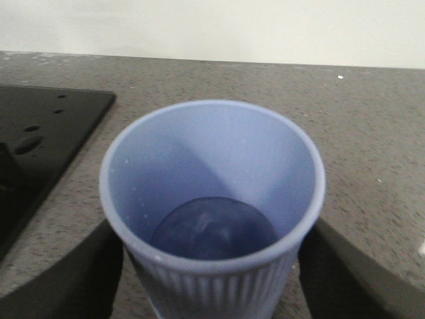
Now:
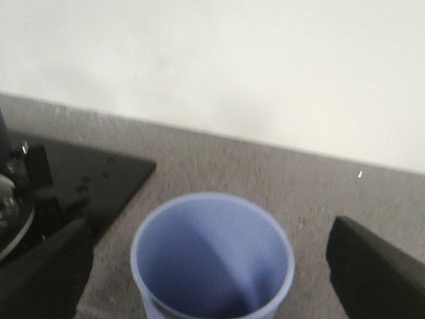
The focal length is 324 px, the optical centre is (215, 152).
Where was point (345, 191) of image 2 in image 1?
[327, 94]
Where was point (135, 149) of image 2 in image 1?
[89, 84]
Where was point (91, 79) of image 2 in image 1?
[24, 11]
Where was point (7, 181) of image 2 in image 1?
out of view
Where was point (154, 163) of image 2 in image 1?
[113, 95]
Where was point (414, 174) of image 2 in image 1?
[395, 70]
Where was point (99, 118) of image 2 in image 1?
[43, 57]
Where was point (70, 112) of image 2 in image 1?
[8, 56]
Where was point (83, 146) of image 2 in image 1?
[27, 87]
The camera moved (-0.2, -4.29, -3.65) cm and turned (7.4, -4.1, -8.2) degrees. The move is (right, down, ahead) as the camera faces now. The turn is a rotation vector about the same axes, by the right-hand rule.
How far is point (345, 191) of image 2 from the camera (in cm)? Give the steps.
In image 1: (327, 94)
Lens distortion: small
Without the rotation = (327, 94) rotated by (-7.4, 4.1, 8.2) degrees = (356, 154)
Disparity in y = 154 - 191 = -37 px
Pixels from centre = 154 - 152 = 2 px
Depth = (focal length × move down - pixels from centre × move ahead) / disparity = (324 × (-4.29) - 2 × (-3.65)) / (-37) = (-1389.96 - (-7.3)) / (-37) = -1382.66 / (-37) = 37.4 cm
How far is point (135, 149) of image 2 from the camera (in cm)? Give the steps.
In image 1: (89, 84)
Lens distortion: small
Without the rotation = (89, 84) rotated by (-7.4, 4.1, 8.2) degrees = (125, 113)
Disparity in y = 113 - 149 = -36 px
Pixels from centre = 113 - 152 = -39 px
Depth = (focal length × move down - pixels from centre × move ahead) / disparity = (324 × (-4.29) - (-39) × (-3.65)) / (-36) = (-1389.96 - 142.35) / (-36) = -1532.31 / (-36) = 42.6 cm
